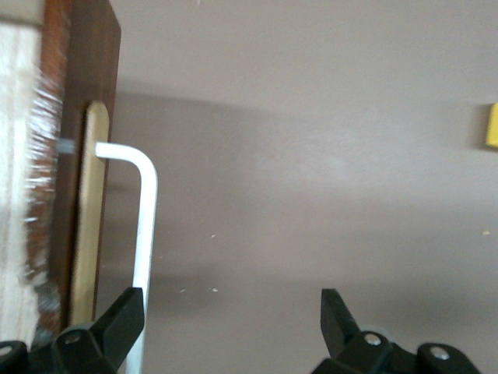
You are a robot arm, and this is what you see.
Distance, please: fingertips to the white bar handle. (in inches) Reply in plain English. Distance from the fingertips to the white bar handle: 4.0 inches.
